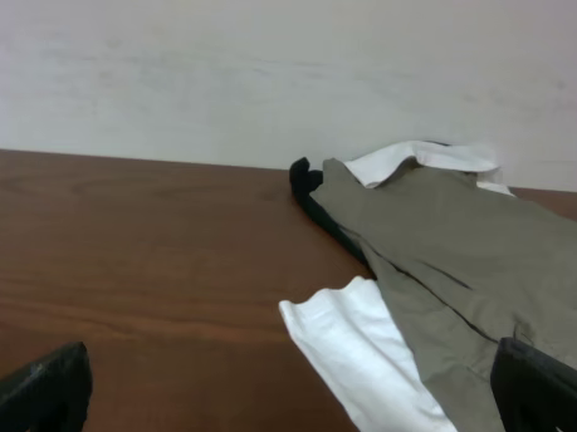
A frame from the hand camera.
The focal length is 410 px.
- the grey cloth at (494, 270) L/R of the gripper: right
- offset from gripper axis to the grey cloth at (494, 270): right by 201 millimeters, down by 136 millimeters
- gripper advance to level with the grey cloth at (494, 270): 274 millimeters
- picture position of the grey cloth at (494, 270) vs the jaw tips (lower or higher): higher
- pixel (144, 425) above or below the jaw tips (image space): below
